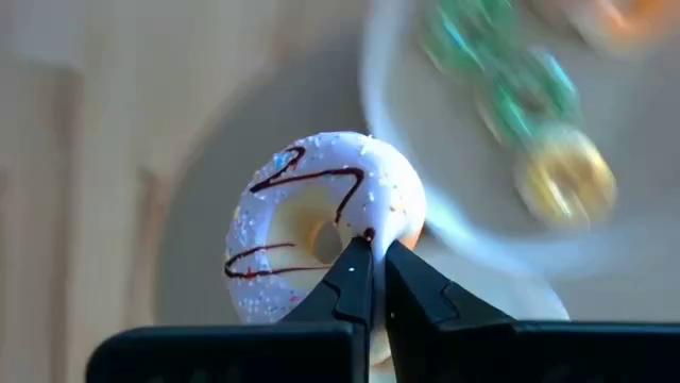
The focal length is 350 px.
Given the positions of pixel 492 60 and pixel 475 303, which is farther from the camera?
pixel 492 60

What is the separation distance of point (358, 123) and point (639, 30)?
153mm

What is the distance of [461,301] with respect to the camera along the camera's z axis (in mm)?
65

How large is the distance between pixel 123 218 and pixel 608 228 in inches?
11.95

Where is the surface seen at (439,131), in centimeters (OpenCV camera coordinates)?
(5.7, -3.7, 20.3)

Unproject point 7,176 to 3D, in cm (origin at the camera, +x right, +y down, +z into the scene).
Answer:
(-22.8, -1.2, 23.3)

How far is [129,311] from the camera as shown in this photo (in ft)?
0.80

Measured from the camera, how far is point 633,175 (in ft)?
0.64

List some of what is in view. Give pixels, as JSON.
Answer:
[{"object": "white donut", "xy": [319, 217]}]

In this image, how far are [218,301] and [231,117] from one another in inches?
4.89

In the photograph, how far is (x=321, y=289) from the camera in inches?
2.79

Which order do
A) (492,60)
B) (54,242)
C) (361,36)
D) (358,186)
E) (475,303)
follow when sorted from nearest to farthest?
(475,303)
(358,186)
(492,60)
(361,36)
(54,242)

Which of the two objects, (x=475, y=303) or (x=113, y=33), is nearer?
(x=475, y=303)

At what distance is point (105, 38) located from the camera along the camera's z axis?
8.49 inches

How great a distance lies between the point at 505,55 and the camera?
18.2 centimetres

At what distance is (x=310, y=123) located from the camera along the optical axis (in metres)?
0.21

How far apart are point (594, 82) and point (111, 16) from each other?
294 mm

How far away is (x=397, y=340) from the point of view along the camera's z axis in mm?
80
